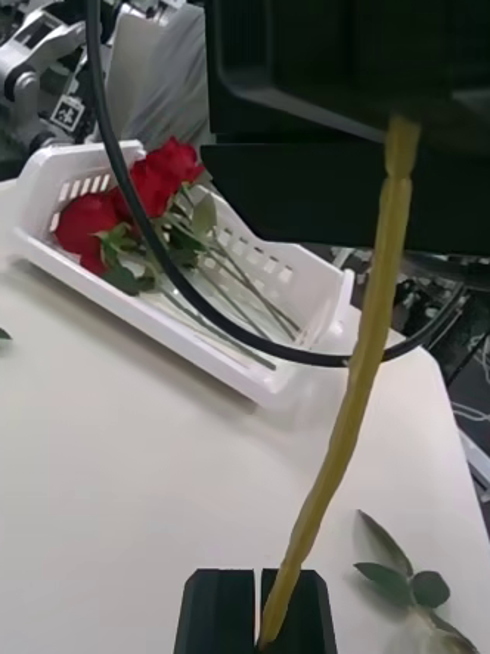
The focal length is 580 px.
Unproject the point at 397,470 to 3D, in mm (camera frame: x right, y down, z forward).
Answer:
(174, 163, 663)

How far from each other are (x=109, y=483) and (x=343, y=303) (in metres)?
0.362

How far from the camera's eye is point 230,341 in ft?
2.266

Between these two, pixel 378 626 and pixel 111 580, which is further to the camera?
pixel 378 626

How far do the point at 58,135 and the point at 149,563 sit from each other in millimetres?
2033

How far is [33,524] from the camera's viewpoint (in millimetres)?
381

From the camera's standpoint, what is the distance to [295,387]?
2.160 feet

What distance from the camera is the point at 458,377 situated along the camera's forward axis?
3353 millimetres

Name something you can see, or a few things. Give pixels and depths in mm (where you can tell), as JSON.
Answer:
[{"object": "red flowers", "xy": [152, 186], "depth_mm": 697}, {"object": "stem", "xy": [337, 443]}]

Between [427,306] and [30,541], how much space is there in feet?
3.497

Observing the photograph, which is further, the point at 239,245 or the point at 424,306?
the point at 424,306

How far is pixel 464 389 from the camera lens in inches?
128.10

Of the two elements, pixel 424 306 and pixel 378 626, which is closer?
pixel 378 626

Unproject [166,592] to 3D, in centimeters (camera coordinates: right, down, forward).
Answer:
(-5.1, 17.4, 38.8)

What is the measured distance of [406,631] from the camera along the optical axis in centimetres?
46.4

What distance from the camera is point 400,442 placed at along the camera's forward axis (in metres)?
0.719

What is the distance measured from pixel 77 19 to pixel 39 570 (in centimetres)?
217.2

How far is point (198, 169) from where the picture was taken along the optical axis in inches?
29.78
